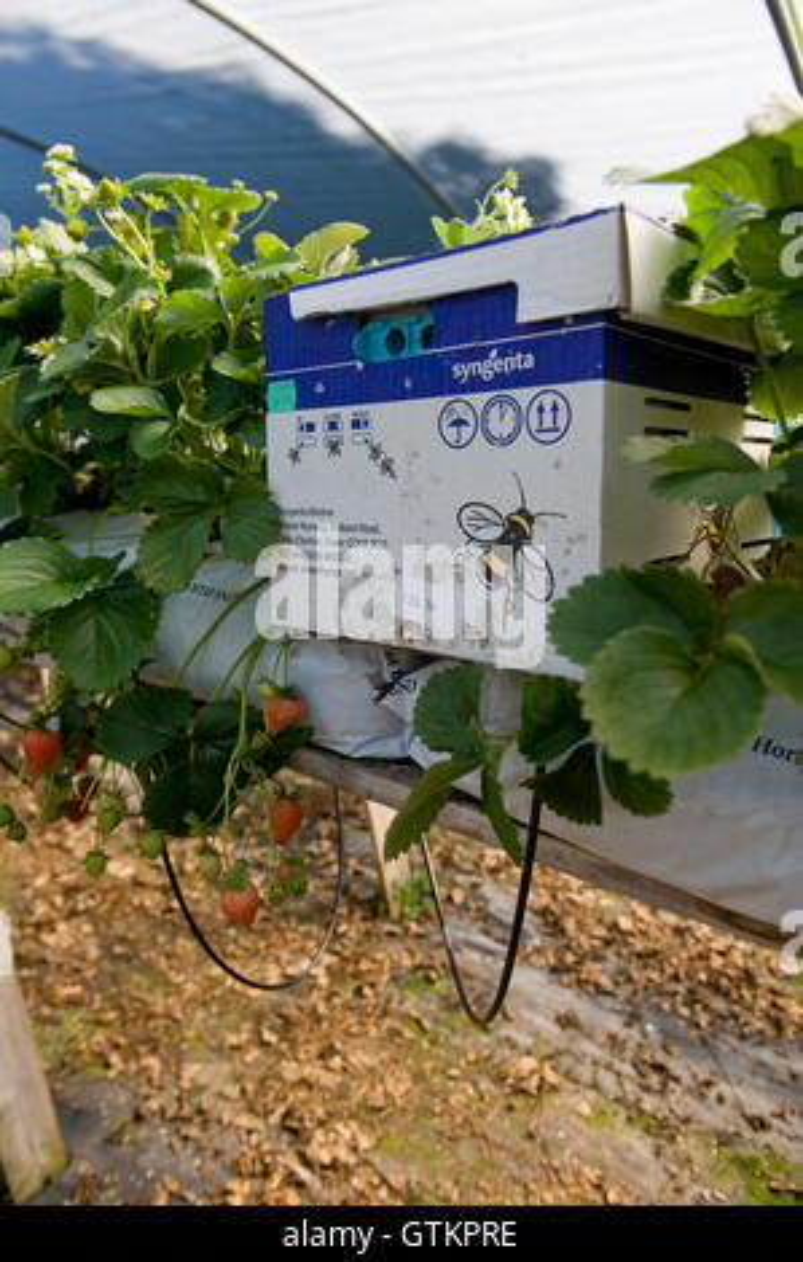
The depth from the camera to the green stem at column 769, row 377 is 75.7 centimetres.
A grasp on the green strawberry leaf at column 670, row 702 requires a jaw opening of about 9.1 centimetres.
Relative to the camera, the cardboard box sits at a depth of 76.5 centimetres.
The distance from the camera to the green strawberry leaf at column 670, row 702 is 57.0 centimetres.
